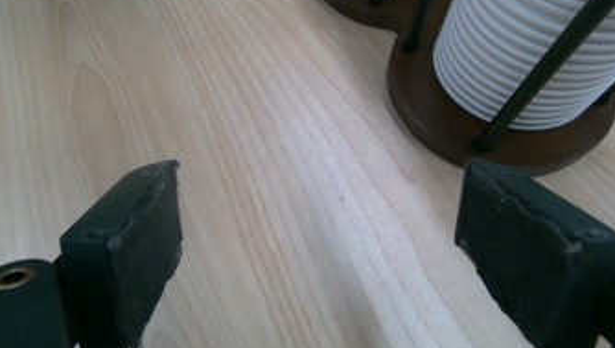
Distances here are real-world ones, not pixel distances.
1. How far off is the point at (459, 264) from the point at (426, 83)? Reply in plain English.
distance from the point at (426, 83) to the point at (459, 264) is roughly 8.7 centimeters
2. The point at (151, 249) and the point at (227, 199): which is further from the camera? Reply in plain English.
When the point at (151, 249) and the point at (227, 199) are compared by camera distance, the farther is the point at (227, 199).
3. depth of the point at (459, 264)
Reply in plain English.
The depth of the point at (459, 264) is 17.3 centimeters.
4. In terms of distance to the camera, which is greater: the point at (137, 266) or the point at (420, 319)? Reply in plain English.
Between the point at (420, 319) and the point at (137, 266), the one that lies farther from the camera is the point at (420, 319).
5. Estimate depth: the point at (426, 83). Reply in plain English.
The camera is separated from the point at (426, 83) by 20.0 centimeters.
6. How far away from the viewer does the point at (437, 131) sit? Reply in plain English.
The point at (437, 131) is at a depth of 18.9 centimeters.
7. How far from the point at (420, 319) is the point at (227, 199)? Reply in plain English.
The 3D distance between the point at (227, 199) and the point at (420, 319) comes to 9.7 centimeters.
